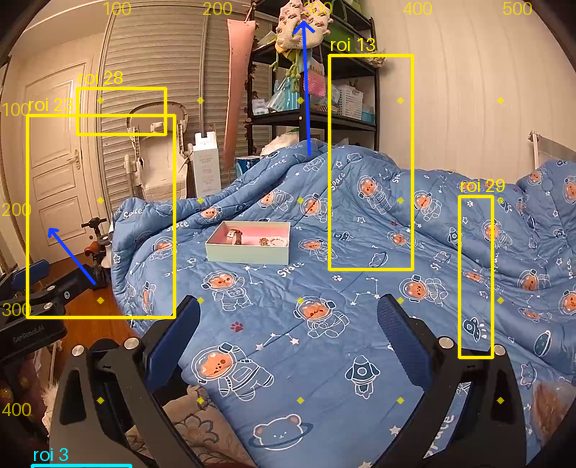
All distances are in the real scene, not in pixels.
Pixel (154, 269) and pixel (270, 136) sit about 78.9 in from each other.
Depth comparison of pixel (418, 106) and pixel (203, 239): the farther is pixel (418, 106).
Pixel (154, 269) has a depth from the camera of 17.9 in.
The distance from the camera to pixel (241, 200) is 28.3 in.
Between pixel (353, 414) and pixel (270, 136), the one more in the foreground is pixel (353, 414).
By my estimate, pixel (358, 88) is 54.3 in from the camera.
